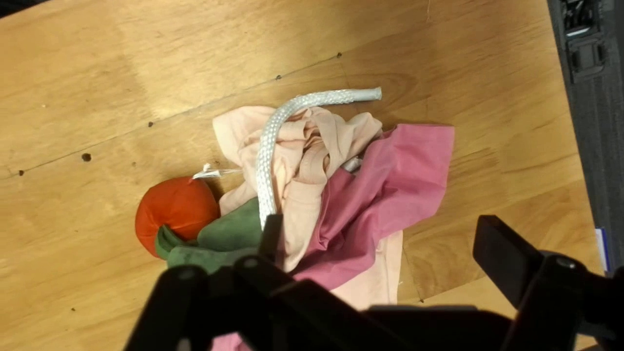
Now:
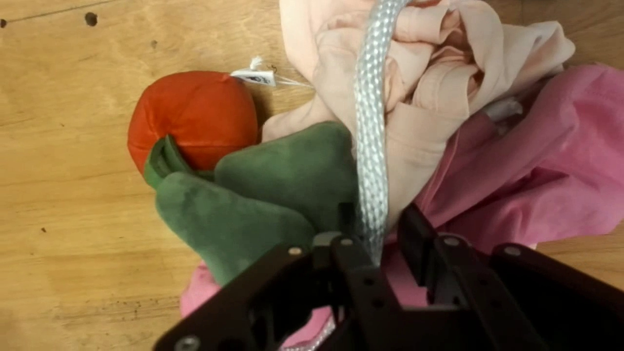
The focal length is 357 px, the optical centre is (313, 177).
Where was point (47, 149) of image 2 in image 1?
[67, 251]
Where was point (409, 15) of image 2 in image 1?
[286, 128]
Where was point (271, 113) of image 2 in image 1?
[222, 191]
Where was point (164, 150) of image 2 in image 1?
[164, 234]
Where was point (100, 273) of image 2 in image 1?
[122, 329]
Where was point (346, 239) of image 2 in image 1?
on the gripper
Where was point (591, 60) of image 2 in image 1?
[397, 121]
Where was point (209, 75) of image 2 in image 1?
[180, 182]
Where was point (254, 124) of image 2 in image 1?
[214, 203]
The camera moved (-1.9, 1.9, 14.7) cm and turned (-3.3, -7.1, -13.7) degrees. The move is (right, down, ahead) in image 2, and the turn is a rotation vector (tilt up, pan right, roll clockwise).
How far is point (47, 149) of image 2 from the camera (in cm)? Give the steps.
Same point in image 1: (67, 251)
Lens distortion: small
Corrected for the turn = (67, 251) rotated by (3.3, 7.1, 13.7) degrees = (121, 175)
Shift in x = 121 − 47 = 74 px
Pixels from centre = 121 − 313 = -192 px
Depth = (focal length × move right − pixels from centre × move ahead) ÷ shift = (357 × (-1.9) − (-192) × 14.7) ÷ 74 = (-678.3 − (-2822.4)) ÷ 74 = 2144.1 ÷ 74 = 29.0 cm
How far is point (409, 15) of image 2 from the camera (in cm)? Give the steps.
Same point in image 1: (286, 128)
Lens distortion: small
Corrected for the turn = (286, 128) rotated by (3.3, 7.1, 13.7) degrees = (345, 107)
Shift in y = 107 − 15 = 92 px
Pixels from centre = 107 − 177 = -70 px
Depth = (focal length × move down − pixels from centre × move ahead) ÷ shift = (357 × 1.9 − (-70) × 14.7) ÷ 92 = (678.3 − (-1029)) ÷ 92 = 1707.3 ÷ 92 = 18.6 cm
